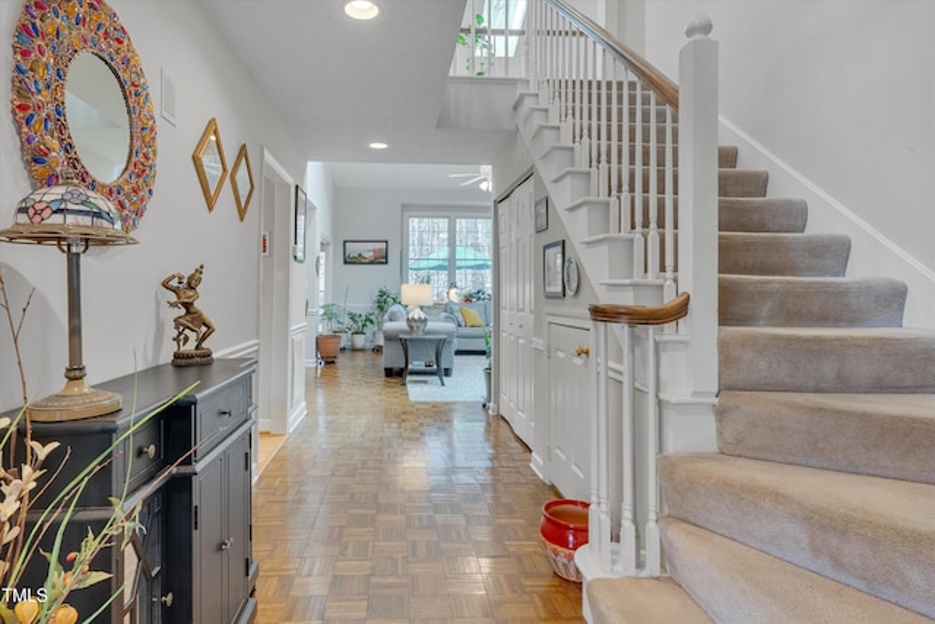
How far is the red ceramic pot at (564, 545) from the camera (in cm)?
205.0
